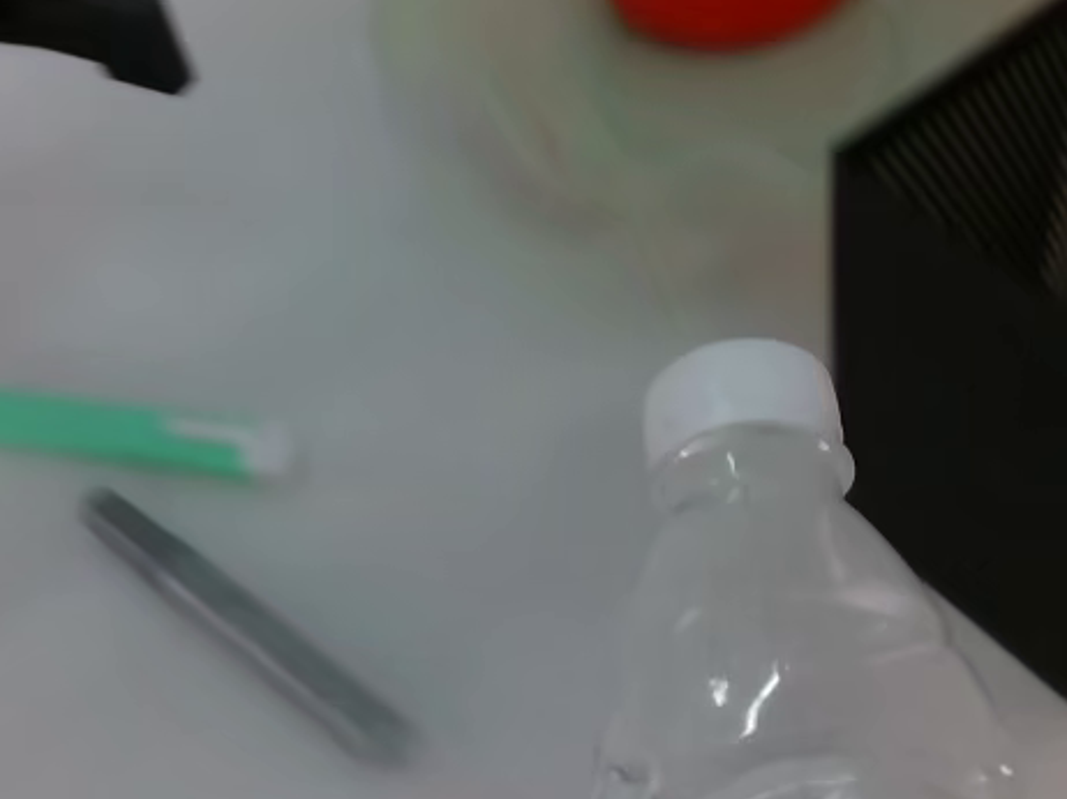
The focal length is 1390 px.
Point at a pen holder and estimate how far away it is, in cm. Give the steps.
Position in the image: (1026, 215)
Edges: (1026, 24), (1026, 663)
Size in the image = 663 − 24 = 639 px
Real size ≈ 13.1 cm
Distance = focal length × real size / size in the image = 1390 × 13.1 / 639 = 28.5 cm
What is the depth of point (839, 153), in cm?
24.4
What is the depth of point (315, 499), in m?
0.363
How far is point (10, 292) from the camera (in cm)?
42.9
